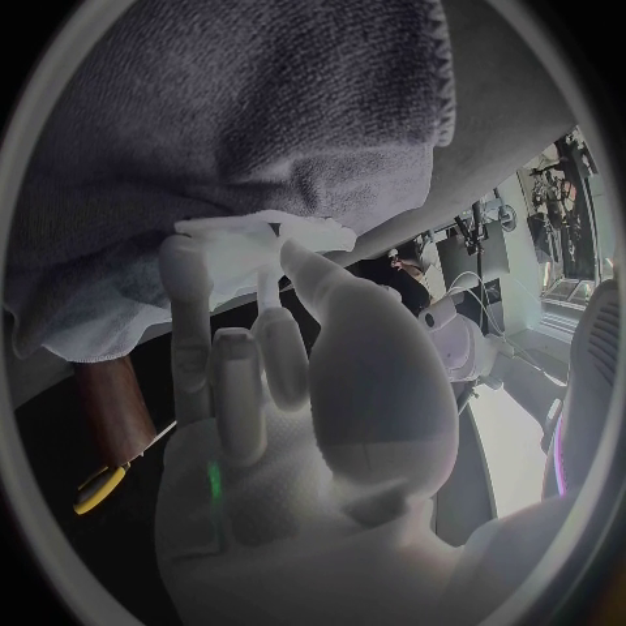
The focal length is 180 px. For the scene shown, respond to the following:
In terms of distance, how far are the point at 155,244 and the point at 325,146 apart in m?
0.079

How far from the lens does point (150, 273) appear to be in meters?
0.074

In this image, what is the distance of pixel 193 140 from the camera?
33mm

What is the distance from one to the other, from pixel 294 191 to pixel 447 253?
1309 millimetres

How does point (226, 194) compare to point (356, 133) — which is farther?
point (226, 194)

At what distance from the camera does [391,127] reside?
0.032 metres

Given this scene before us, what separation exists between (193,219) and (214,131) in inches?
1.04

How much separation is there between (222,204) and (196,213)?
0.011m

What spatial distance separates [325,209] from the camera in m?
0.088

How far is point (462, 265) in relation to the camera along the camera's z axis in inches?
34.64

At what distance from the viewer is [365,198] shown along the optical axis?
105 mm

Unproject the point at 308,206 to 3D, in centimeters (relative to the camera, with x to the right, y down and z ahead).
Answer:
(0.1, -4.2, 8.1)

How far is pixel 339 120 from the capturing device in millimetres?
33

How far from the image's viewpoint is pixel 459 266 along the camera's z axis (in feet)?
2.924

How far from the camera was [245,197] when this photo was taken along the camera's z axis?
61 mm

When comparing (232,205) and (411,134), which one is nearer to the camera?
(411,134)

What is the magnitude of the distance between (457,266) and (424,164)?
1.236 m

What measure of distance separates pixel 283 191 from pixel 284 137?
3.4cm

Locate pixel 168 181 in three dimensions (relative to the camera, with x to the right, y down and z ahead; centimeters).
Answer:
(-4.3, -3.3, 3.9)

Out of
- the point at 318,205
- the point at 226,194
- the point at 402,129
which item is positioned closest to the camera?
the point at 402,129

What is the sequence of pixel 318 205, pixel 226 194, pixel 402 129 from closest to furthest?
pixel 402 129
pixel 226 194
pixel 318 205

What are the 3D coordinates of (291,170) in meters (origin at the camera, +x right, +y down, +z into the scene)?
(-0.007, -0.049, 0.066)
